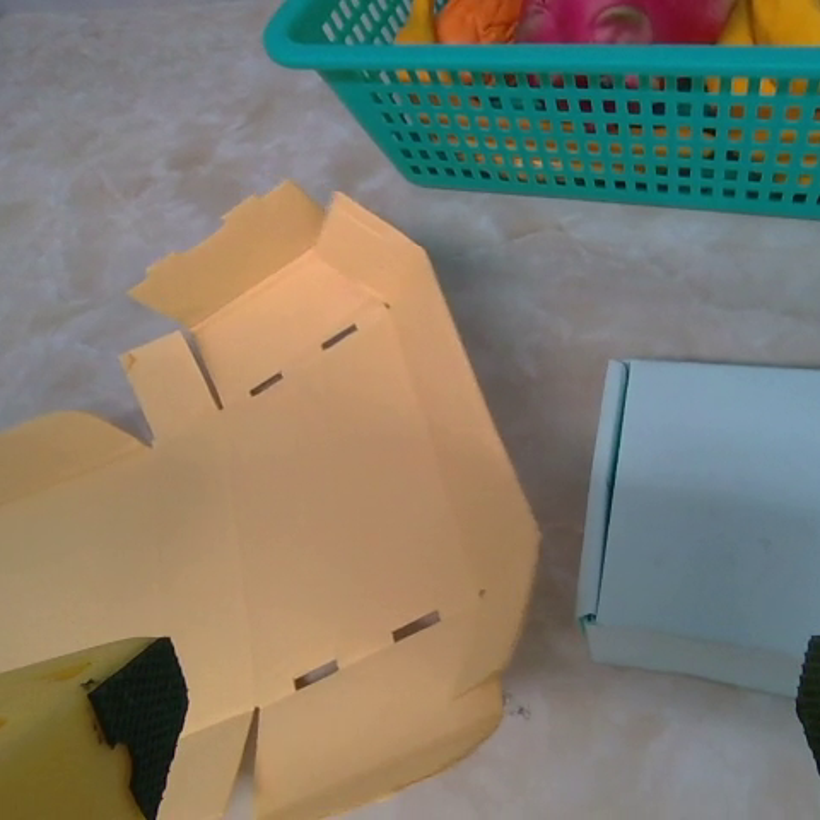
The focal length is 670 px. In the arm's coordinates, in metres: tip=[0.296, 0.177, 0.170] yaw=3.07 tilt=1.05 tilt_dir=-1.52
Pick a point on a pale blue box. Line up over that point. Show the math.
Pale blue box: pixel (796, 515)
Where the gripper would land: (591, 778)
Gap right in the picture ≈ 0.075 m
Gap up in the picture ≈ 0.070 m
Picture right, in the arm's axes = (cos(yaw), sin(yaw)) = (cos(3.07), sin(3.07)) = (-0.997, 0.072)
Picture up, in the arm's axes = (-sin(yaw), cos(yaw)) = (-0.072, -0.997)
Move = gap right * picture right + gap up * picture up = 0.075 * (-0.997, 0.072) + 0.070 * (-0.072, -0.997) = (-0.080, -0.064) m
Target = tip + move = (0.296, 0.177) + (-0.080, -0.064) = (0.216, 0.113) m
Length of the move = sqrt((-0.080)^2 + (-0.064)^2) = 0.102 m
Lined up before the move (within 0.02 m)? 0.102 >= 0.02, so no
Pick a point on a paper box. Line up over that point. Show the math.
Paper box: pixel (286, 515)
Where the gripper would land: (591, 778)
Gap right in the picture ≈ -0.123 m
Gap up in the picture ≈ 0.103 m
Picture right, in the arm's axes = (cos(yaw), sin(yaw)) = (cos(3.07), sin(3.07)) = (-0.997, 0.072)
Picture up, in the arm's axes = (-sin(yaw), cos(yaw)) = (-0.072, -0.997)
Move = gap right * picture right + gap up * picture up = -0.123 * (-0.997, 0.072) + 0.103 * (-0.072, -0.997) = (0.115, -0.112) m
Target = tip + move = (0.296, 0.177) + (0.115, -0.112) = (0.411, 0.065) m
Length of the move = sqrt(0.115^2 + (-0.112)^2) = 0.161 m
Lined up before the move (within 0.02 m)? 0.161 >= 0.02, so no
